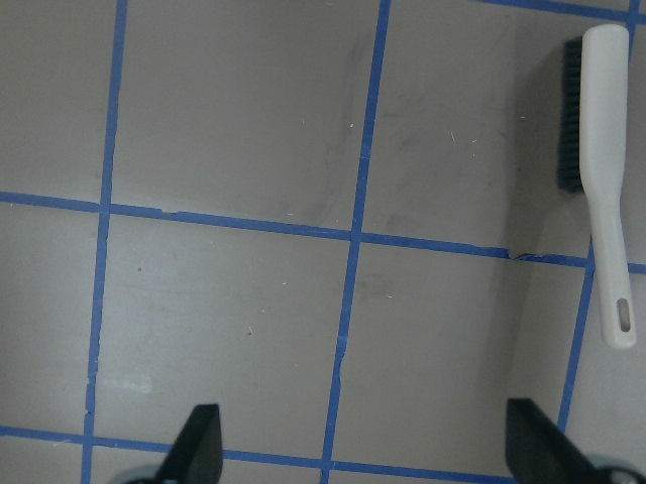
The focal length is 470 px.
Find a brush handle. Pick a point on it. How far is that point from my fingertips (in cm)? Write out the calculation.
Where the fingertips would meet: at (360, 412), depth ≈ 16.0 cm
Brush handle: at (611, 272), depth ≈ 39.2 cm
Ahead = object depth - fingertip depth = 39.2 - 16.0 = 23.2 cm
Right of the fingertips ≈ 22.8 cm
Down from the fingertips ≈ -3.3 cm
Total distance = √(ahead² + right² + down²) = √(23.2² + 22.8² + (-3.3)²) = 32.7 cm
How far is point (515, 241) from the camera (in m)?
0.466
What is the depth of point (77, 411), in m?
0.477
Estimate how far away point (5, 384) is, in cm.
47.2
